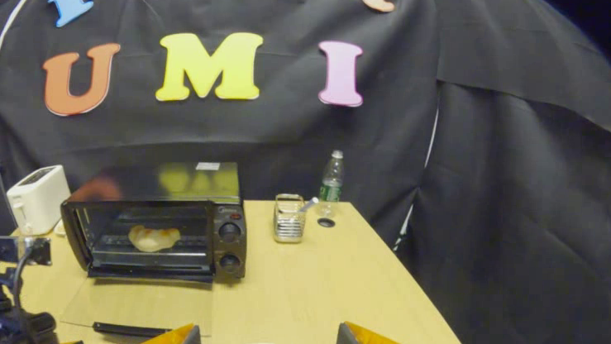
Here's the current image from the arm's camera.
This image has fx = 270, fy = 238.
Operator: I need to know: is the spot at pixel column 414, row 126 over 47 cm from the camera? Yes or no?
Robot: Yes
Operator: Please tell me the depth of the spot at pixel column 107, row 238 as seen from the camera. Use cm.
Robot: 40.5 cm
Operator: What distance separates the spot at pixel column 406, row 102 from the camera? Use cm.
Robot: 106.8 cm
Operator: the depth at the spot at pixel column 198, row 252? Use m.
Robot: 0.454 m
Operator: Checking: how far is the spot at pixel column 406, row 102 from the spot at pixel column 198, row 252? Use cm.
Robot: 103.7 cm
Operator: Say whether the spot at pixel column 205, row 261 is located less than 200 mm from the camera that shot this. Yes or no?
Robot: No
